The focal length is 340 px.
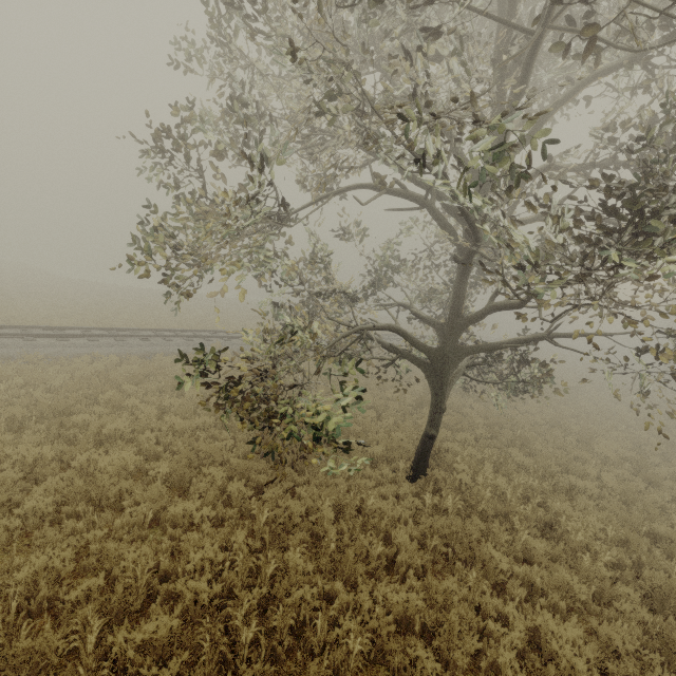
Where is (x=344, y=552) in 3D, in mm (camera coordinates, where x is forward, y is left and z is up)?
(6504, -132, -4136)

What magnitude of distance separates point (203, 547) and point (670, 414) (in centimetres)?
921

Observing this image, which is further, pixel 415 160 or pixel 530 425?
pixel 530 425

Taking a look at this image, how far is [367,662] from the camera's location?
4.48 metres

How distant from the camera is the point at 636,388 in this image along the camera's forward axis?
2934 centimetres

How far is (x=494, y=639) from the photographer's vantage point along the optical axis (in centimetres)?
521

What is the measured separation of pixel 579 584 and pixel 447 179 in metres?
7.61

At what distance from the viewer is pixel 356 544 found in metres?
6.25

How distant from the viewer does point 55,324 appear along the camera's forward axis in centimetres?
1758

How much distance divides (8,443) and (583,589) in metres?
12.0

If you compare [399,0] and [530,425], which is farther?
[530,425]

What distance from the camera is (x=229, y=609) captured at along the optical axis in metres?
4.55

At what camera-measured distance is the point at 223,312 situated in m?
34.3

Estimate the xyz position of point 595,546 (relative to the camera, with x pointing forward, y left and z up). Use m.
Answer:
(7.19, -5.47, -4.44)

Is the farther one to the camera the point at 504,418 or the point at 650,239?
the point at 504,418

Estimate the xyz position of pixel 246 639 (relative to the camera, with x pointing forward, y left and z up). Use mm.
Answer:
(4398, 1189, -3924)

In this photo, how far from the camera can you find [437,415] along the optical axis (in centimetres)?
891

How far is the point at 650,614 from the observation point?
19.5 feet

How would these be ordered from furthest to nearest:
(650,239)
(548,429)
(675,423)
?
(675,423), (548,429), (650,239)

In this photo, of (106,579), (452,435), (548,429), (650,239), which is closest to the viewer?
(650,239)

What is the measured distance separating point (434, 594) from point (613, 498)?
803cm

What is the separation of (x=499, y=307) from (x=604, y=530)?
6.06 meters

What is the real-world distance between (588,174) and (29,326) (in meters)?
21.5
